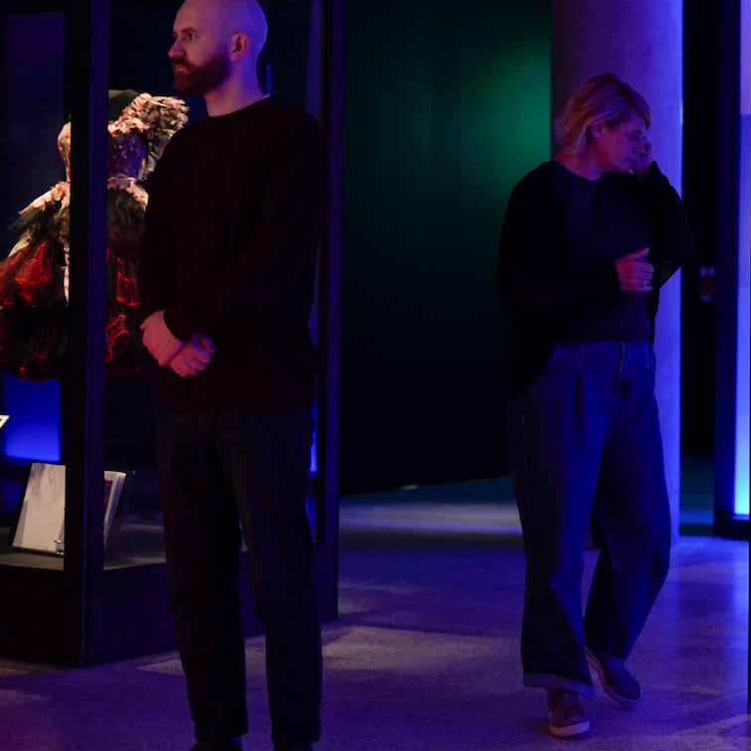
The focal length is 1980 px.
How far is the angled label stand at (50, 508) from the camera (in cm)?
568.8
